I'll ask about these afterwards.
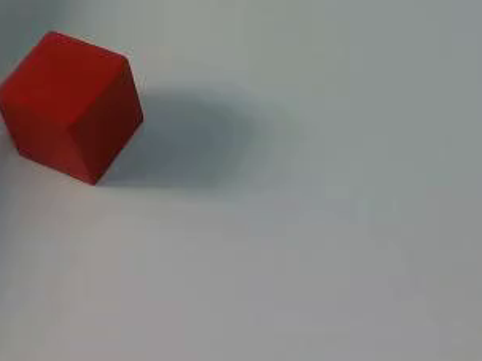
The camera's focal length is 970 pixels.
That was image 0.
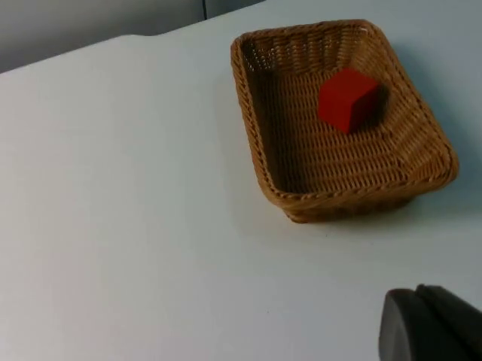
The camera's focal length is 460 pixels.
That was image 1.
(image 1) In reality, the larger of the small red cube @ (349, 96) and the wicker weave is the wicker weave.
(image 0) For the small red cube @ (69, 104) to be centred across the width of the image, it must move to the right.
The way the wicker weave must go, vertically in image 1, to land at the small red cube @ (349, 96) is up.
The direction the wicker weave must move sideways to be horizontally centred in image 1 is left.
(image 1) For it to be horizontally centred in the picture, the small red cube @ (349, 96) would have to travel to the left.
